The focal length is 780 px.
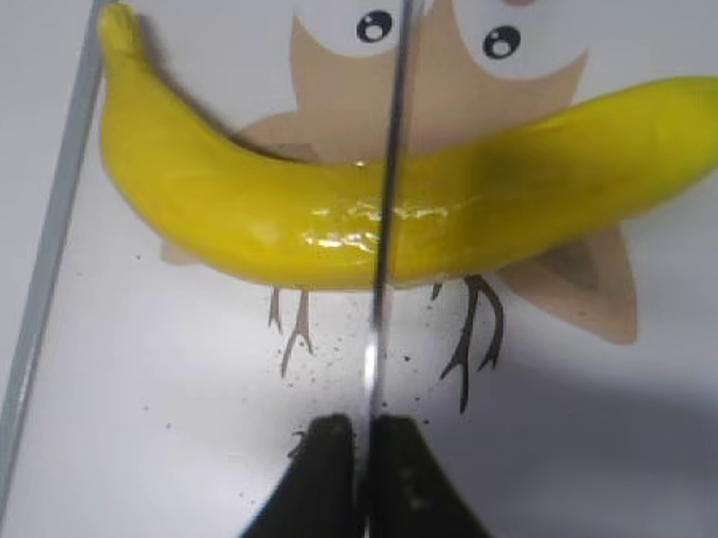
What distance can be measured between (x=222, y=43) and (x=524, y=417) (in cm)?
14.0

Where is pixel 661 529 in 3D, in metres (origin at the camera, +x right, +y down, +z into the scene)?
(0.081, 0.070, 0.211)

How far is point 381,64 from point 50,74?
10.4 centimetres

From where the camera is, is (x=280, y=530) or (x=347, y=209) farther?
(x=347, y=209)

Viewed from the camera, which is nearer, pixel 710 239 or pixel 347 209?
pixel 347 209

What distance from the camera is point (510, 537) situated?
0.703ft

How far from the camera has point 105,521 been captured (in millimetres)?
224

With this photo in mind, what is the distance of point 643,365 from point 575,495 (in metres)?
0.04

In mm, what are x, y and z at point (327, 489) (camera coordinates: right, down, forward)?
(-4, 27, 94)

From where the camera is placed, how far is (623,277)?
0.715 feet

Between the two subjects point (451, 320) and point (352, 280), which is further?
point (451, 320)

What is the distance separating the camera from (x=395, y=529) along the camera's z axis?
8.8cm

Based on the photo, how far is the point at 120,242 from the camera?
23.2 cm

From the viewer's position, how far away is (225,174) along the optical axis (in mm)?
198

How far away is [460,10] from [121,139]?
104 millimetres

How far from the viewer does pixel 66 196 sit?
235 mm

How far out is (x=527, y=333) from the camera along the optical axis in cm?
21.9

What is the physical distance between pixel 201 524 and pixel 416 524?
0.15 m

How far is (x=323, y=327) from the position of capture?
0.22 metres

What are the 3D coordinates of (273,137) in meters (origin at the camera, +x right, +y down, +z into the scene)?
(-0.025, -0.039, 0.230)

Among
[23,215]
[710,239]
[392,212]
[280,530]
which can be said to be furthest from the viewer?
[23,215]

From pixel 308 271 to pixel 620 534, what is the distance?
0.361 ft

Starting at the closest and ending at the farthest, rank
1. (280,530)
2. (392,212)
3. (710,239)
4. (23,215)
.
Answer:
(280,530)
(392,212)
(710,239)
(23,215)
